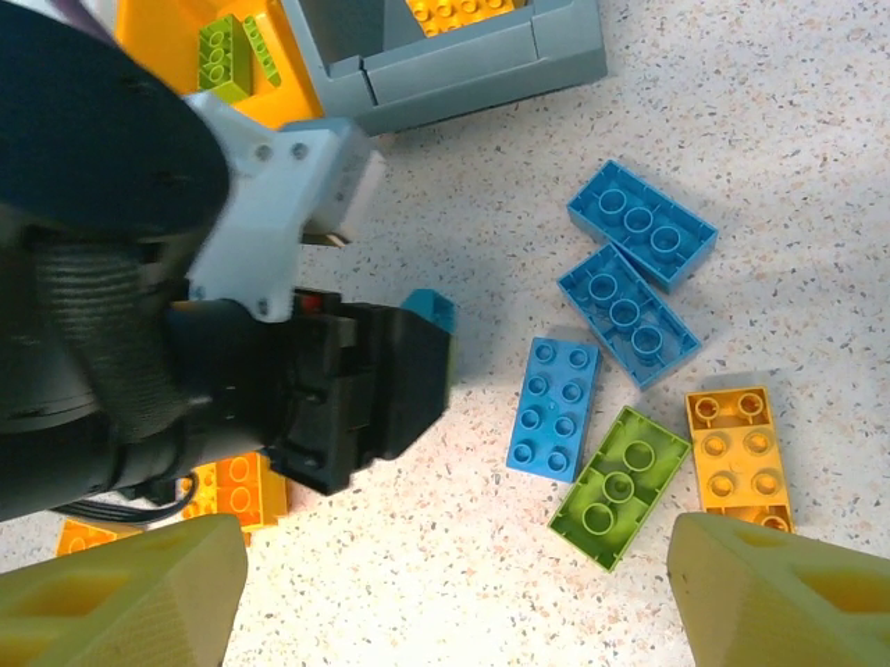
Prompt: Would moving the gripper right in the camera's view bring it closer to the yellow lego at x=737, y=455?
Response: yes

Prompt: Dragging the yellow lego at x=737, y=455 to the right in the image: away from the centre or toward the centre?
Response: away from the centre

